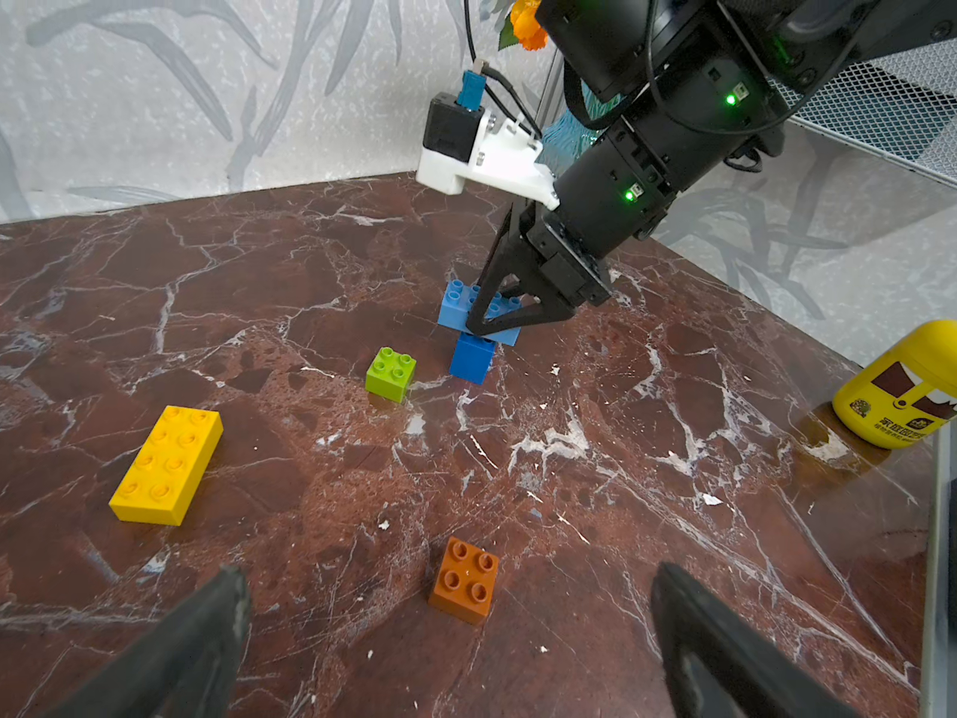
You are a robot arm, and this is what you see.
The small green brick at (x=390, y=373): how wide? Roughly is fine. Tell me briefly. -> The small green brick at (x=390, y=373): about 0.03 meters.
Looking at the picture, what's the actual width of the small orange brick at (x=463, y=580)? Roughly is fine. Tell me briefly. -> The small orange brick at (x=463, y=580): about 0.03 meters.
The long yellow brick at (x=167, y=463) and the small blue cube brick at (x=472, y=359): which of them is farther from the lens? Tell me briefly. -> I'd go with the small blue cube brick.
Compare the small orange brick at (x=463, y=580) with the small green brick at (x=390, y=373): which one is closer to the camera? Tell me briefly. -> The small orange brick sits closer.
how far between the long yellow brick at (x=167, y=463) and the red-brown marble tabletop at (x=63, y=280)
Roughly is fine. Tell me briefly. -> About 0.22 meters apart.
